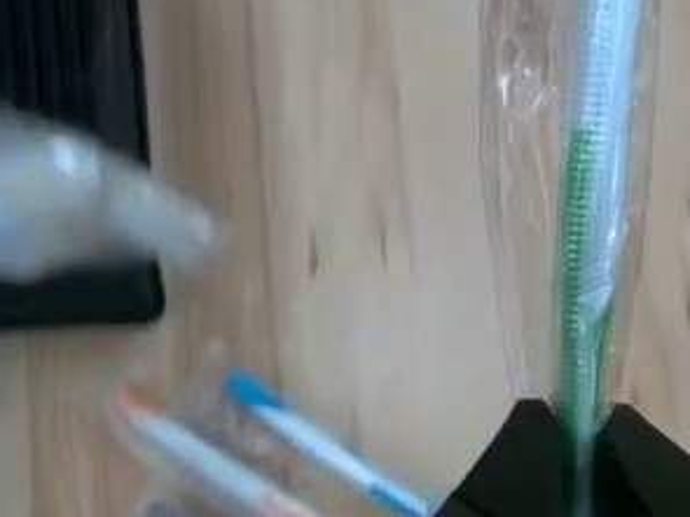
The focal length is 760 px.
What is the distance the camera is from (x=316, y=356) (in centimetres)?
28.3

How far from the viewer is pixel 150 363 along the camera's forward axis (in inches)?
10.78

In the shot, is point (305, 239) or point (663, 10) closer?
point (305, 239)

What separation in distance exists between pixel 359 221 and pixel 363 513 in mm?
108

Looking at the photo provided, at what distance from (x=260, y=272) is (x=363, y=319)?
0.133ft

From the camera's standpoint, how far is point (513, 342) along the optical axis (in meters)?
0.294

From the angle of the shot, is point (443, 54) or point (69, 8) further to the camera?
point (443, 54)

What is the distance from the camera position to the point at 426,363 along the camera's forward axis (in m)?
0.288

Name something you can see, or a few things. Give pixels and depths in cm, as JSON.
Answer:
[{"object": "green wrapped toothbrush", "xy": [576, 185], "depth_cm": 9.7}]

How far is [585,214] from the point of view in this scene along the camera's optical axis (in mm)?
96

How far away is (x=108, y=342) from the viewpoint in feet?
0.896

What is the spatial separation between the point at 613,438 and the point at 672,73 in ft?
0.972

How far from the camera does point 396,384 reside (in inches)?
11.20

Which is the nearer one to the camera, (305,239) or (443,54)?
(305,239)

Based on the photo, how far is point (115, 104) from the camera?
0.286 m

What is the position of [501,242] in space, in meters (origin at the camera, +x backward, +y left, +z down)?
(-0.301, -0.063, -0.007)

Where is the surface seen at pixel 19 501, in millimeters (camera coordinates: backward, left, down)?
(-259, 100, 77)

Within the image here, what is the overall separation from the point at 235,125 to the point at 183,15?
0.147 ft
